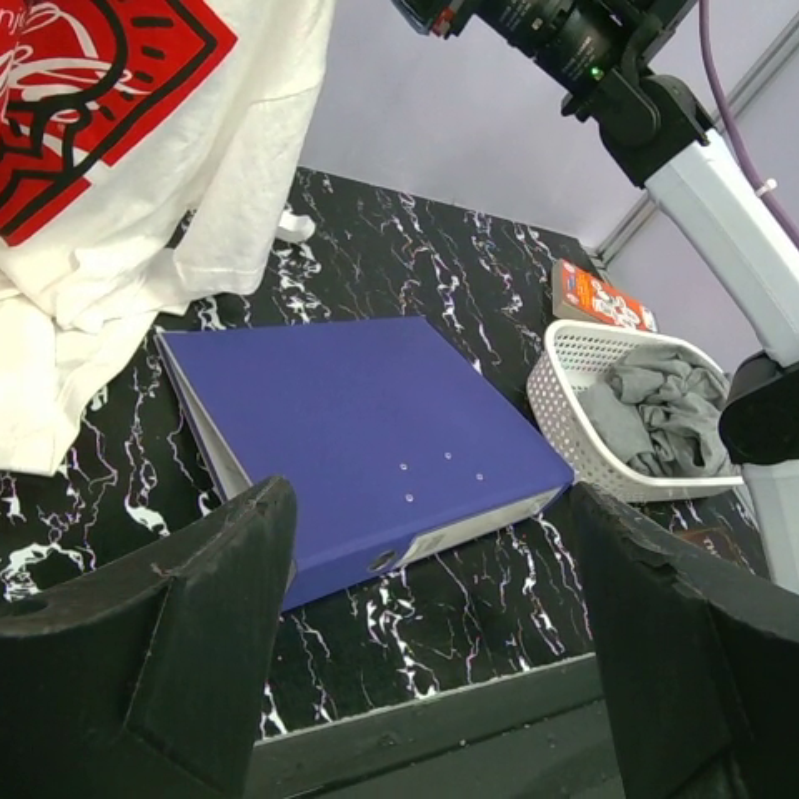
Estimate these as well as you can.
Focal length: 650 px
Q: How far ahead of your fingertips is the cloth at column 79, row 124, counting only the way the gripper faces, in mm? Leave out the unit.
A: 345
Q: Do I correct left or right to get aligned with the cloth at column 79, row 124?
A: left
